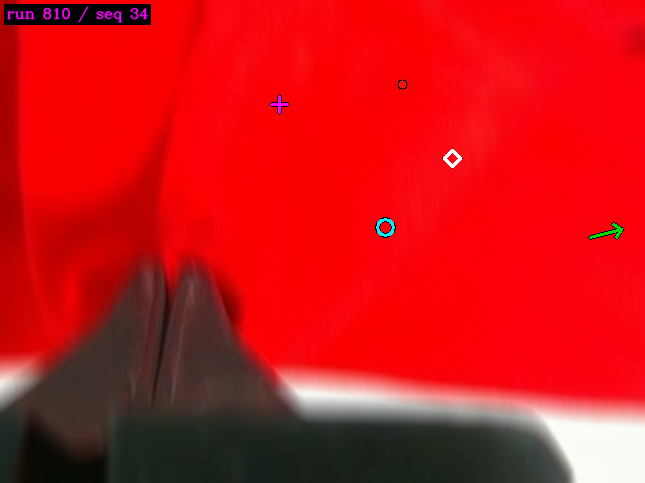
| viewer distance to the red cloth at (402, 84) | 24.3 cm. |
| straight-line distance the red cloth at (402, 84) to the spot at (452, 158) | 3.3 cm. |
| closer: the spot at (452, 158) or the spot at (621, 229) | The spot at (452, 158). |
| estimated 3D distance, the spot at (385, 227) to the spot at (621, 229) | 11.3 cm. |
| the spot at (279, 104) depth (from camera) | 22.9 cm. |
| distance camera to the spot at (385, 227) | 26.0 cm. |
